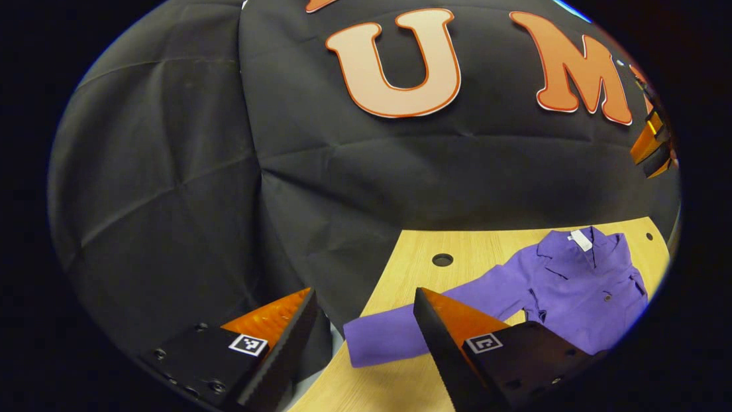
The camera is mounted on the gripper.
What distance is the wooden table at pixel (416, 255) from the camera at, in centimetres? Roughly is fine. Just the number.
55
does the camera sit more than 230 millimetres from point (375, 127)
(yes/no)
yes
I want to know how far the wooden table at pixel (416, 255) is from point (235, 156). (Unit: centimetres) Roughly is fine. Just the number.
60
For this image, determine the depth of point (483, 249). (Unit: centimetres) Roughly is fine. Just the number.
51
